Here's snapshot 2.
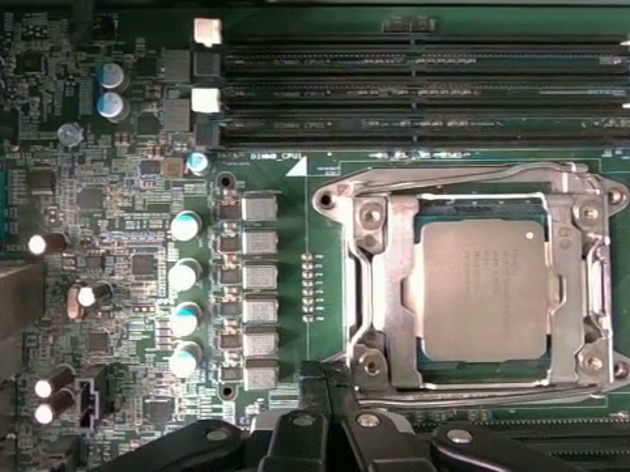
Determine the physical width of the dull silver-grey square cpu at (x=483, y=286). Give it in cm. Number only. 4.0
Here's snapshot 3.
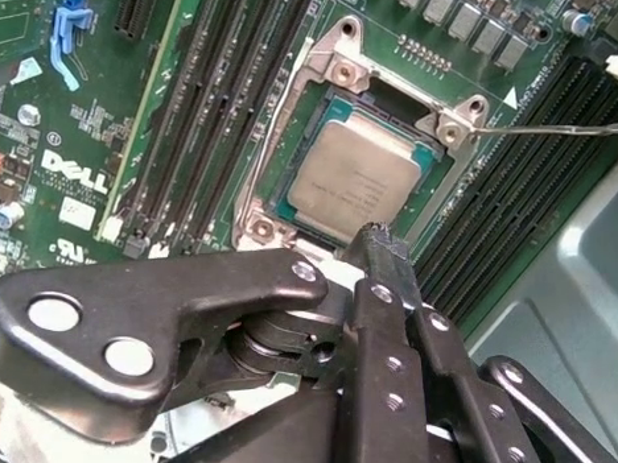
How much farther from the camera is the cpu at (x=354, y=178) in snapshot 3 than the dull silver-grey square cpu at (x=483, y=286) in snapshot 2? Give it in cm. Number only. 4.6
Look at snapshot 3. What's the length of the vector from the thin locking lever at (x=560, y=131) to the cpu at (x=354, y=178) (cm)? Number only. 8.2
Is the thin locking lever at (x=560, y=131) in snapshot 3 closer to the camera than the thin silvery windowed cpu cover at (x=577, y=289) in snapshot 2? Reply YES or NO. NO
